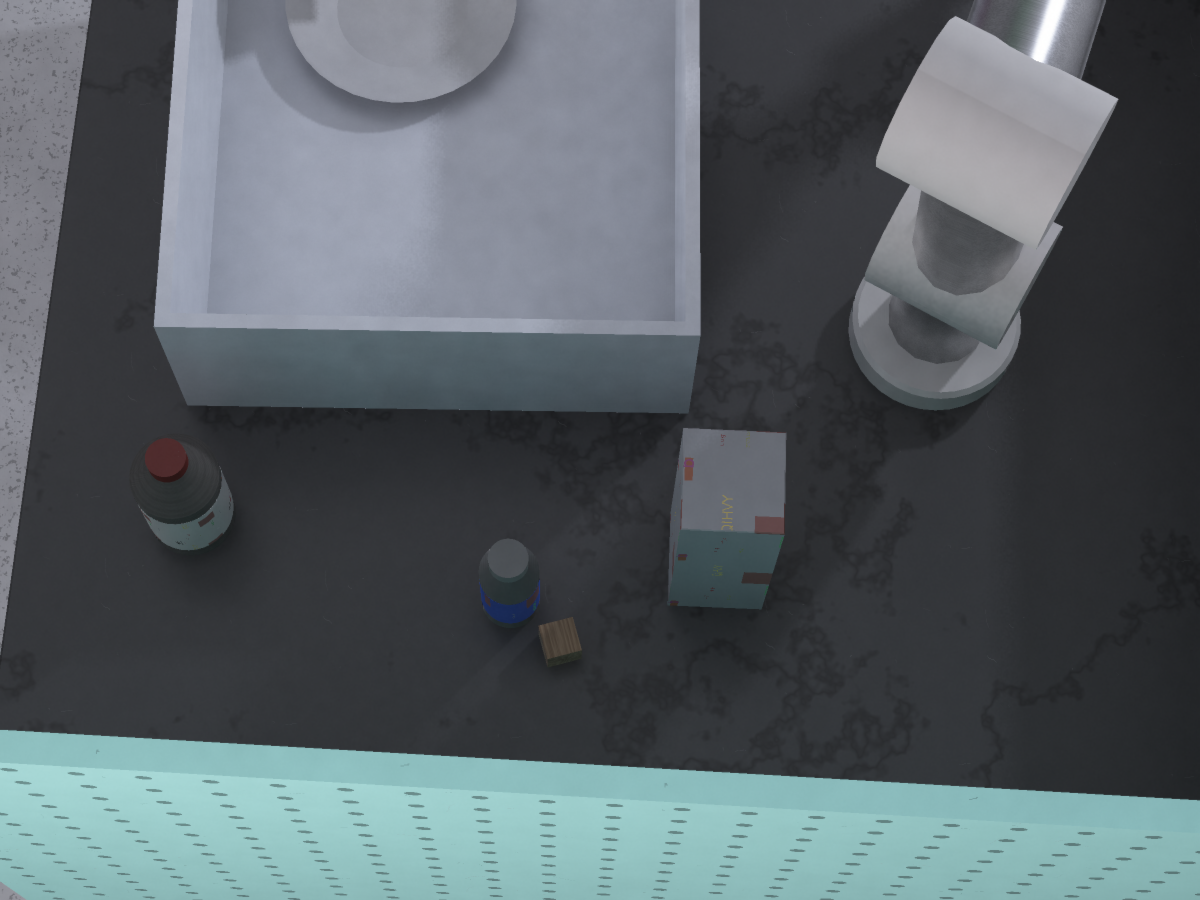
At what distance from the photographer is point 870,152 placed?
2007 mm

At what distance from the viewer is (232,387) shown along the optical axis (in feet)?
6.185

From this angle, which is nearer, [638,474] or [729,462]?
[729,462]

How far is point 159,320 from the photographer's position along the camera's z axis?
176.6 centimetres

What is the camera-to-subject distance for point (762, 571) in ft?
5.832

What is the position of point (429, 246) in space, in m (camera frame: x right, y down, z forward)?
(-0.139, -0.166, 1.970)

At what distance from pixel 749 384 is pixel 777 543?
0.260 m

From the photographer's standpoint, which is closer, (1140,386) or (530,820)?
(530,820)

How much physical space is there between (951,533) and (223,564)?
57.2 centimetres

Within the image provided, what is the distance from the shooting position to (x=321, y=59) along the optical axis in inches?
78.86

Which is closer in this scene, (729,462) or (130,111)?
(729,462)

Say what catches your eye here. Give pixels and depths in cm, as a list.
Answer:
- box (726, 517): 168.9 cm
- block (560, 642): 184.0 cm

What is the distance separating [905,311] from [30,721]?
74.0 centimetres

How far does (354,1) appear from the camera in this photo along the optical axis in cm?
203.6

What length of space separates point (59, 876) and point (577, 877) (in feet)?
1.424

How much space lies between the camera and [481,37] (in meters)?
2.018

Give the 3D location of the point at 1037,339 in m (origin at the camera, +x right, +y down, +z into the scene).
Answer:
(0.355, -0.090, 1.956)

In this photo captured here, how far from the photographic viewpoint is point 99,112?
2007mm
